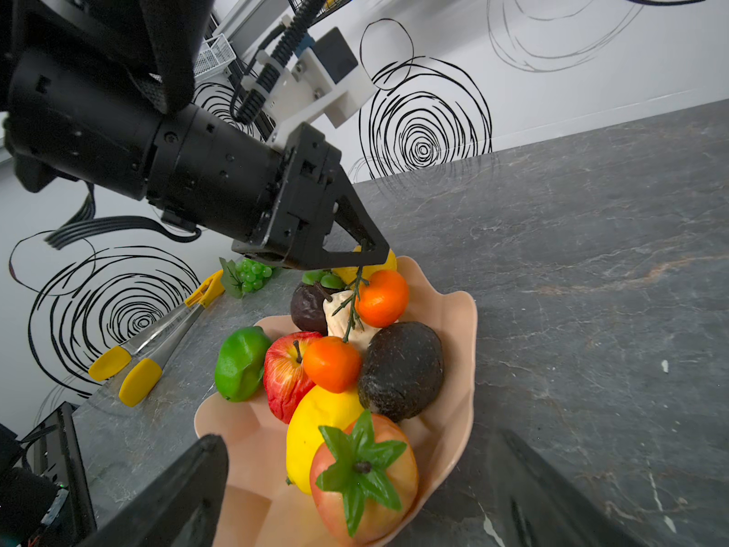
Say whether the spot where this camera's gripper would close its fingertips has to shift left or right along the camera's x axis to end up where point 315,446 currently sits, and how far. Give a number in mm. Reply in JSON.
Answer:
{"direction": "left", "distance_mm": 30}

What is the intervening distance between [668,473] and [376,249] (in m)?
0.20

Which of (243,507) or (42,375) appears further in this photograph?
(42,375)

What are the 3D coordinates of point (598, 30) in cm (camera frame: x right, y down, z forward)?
(32.4, -31.7, 43.3)

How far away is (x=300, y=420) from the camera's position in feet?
0.73

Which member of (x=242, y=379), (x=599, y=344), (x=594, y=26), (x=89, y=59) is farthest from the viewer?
(x=594, y=26)

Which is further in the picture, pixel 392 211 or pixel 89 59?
pixel 392 211

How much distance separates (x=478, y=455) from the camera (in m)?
0.21

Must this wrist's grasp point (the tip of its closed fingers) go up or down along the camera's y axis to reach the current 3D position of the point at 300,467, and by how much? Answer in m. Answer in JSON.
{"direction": "down", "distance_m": 0.074}

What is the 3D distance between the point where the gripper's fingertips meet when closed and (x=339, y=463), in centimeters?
6.5

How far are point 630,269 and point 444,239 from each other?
0.656 ft

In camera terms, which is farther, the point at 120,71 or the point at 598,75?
the point at 598,75

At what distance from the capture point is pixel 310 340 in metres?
0.28

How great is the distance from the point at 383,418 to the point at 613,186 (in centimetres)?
36.7

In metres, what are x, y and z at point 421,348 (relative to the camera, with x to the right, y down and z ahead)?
(0.038, 0.047, 0.206)

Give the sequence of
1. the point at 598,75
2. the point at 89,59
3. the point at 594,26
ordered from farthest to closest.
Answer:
the point at 598,75 > the point at 594,26 > the point at 89,59

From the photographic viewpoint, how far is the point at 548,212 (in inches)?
14.62

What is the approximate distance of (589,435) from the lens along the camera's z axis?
7.77 inches

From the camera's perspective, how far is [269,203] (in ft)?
0.55

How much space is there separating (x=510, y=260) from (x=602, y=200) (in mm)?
120

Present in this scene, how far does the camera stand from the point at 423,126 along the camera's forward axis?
65.8 cm

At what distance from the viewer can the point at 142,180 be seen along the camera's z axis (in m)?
0.15

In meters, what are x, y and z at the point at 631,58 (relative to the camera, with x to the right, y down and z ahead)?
(0.367, -0.277, 0.430)

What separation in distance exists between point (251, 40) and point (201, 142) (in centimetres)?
79.5

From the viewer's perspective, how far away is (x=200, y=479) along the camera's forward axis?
0.255 feet

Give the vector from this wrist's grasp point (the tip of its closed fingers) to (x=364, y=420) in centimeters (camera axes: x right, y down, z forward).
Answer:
(0.3, 2.2, 6.6)

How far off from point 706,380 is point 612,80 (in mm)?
441
